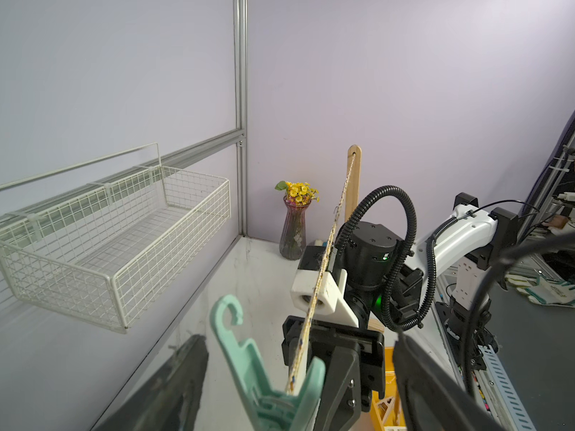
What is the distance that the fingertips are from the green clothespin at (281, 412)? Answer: Close to 2.6 cm.
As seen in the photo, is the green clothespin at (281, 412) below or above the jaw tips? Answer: In the photo, the green clothespin at (281, 412) is below the jaw tips.
